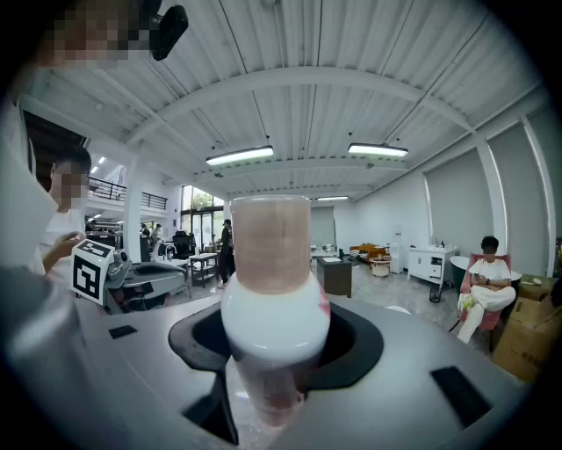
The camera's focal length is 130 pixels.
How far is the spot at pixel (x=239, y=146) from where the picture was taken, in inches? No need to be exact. 85 inches
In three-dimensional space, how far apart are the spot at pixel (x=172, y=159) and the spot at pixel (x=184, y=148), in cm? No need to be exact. 54 centimeters
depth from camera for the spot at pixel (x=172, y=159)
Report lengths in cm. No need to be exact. 216 centimeters
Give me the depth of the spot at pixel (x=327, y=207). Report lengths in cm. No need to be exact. 570 centimeters
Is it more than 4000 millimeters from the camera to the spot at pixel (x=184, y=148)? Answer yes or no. No
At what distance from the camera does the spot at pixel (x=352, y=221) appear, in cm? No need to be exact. 529 centimeters
